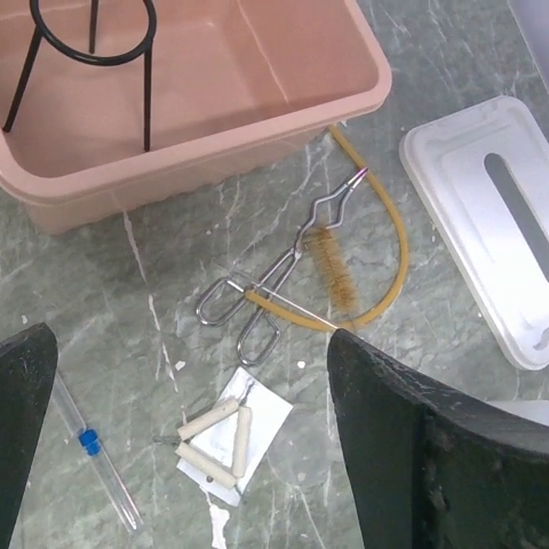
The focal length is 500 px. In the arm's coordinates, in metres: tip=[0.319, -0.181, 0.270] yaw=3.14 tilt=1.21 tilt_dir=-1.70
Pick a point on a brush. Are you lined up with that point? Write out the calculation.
Brush: at (324, 251)
Going straight down, the gripper lands at: (98, 392)
Offset right in the image ~ 0.195 m
Offset up in the image ~ 0.132 m
Image right, in the arm's axes = (cos(yaw), sin(yaw)) = (cos(3.14), sin(3.14)) = (-1.000, 0.002)
Image up, in the arm's axes = (-sin(yaw), cos(yaw)) = (-0.002, -1.000)
Move = offset right * image right + offset up * image up = 0.195 * (-1.000, 0.002) + 0.132 * (-0.002, -1.000) = (-0.195, -0.132) m
New position = tip + move = (0.319, -0.181) + (-0.195, -0.132) = (0.124, -0.313) m
Length of the move = sqrt((-0.195)**2 + (-0.132)**2) = 0.235 m
Lined up (within 0.02 m)? 0.235 >= 0.02, so no
